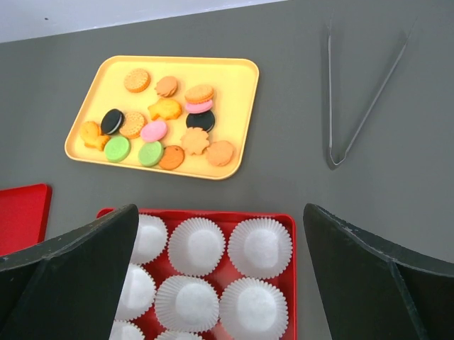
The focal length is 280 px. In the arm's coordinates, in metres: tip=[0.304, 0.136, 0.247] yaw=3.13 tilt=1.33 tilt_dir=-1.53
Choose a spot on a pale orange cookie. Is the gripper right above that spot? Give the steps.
Pale orange cookie: at (194, 141)
Going straight down, the gripper lands at: (255, 262)
Error right in the image ≈ -0.083 m
Error up in the image ≈ 0.179 m
Image right, in the arm's axes = (cos(yaw), sin(yaw)) = (cos(3.13), sin(3.13)) = (-1.000, 0.012)
Image up, in the arm's axes = (-sin(yaw), cos(yaw)) = (-0.012, -1.000)
Move = error right * image right + error up * image up = -0.083 * (-1.000, 0.012) + 0.179 * (-0.012, -1.000) = (0.081, -0.180) m
Target = tip + move = (0.304, 0.136) + (0.081, -0.180) = (0.385, -0.044) m
Distance to move = sqrt(0.081^2 + (-0.180)^2) = 0.197 m
Lined up (within 0.02 m)? 0.197 >= 0.02, so no
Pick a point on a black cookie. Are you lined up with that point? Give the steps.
Black cookie: at (114, 118)
Going straight down, the gripper lands at: (255, 262)
Error right in the image ≈ -0.222 m
Error up in the image ≈ 0.234 m
Image right, in the arm's axes = (cos(yaw), sin(yaw)) = (cos(3.13), sin(3.13)) = (-1.000, 0.012)
Image up, in the arm's axes = (-sin(yaw), cos(yaw)) = (-0.012, -1.000)
Move = error right * image right + error up * image up = -0.222 * (-1.000, 0.012) + 0.234 * (-0.012, -1.000) = (0.219, -0.237) m
Target = tip + move = (0.304, 0.136) + (0.219, -0.237) = (0.523, -0.101) m
Distance to move = sqrt(0.219^2 + (-0.237)^2) = 0.323 m
Lined up (within 0.02 m)? 0.323 >= 0.02, so no
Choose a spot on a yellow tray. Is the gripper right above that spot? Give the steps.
Yellow tray: at (234, 77)
Going straight down, the gripper lands at: (255, 262)
Error right in the image ≈ -0.022 m
Error up in the image ≈ 0.304 m
Image right, in the arm's axes = (cos(yaw), sin(yaw)) = (cos(3.13), sin(3.13)) = (-1.000, 0.012)
Image up, in the arm's axes = (-sin(yaw), cos(yaw)) = (-0.012, -1.000)
Move = error right * image right + error up * image up = -0.022 * (-1.000, 0.012) + 0.304 * (-0.012, -1.000) = (0.018, -0.304) m
Target = tip + move = (0.304, 0.136) + (0.018, -0.304) = (0.322, -0.168) m
Distance to move = sqrt(0.018^2 + (-0.304)^2) = 0.305 m
Lined up (within 0.02 m)? 0.305 >= 0.02, so no
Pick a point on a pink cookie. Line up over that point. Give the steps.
Pink cookie: at (153, 131)
Going straight down, the gripper lands at: (255, 262)
Error right in the image ≈ -0.153 m
Error up in the image ≈ 0.206 m
Image right, in the arm's axes = (cos(yaw), sin(yaw)) = (cos(3.13), sin(3.13)) = (-1.000, 0.012)
Image up, in the arm's axes = (-sin(yaw), cos(yaw)) = (-0.012, -1.000)
Move = error right * image right + error up * image up = -0.153 * (-1.000, 0.012) + 0.206 * (-0.012, -1.000) = (0.151, -0.208) m
Target = tip + move = (0.304, 0.136) + (0.151, -0.208) = (0.455, -0.072) m
Distance to move = sqrt(0.151^2 + (-0.208)^2) = 0.257 m
Lined up already (within 0.02 m)? 0.257 >= 0.02, so no
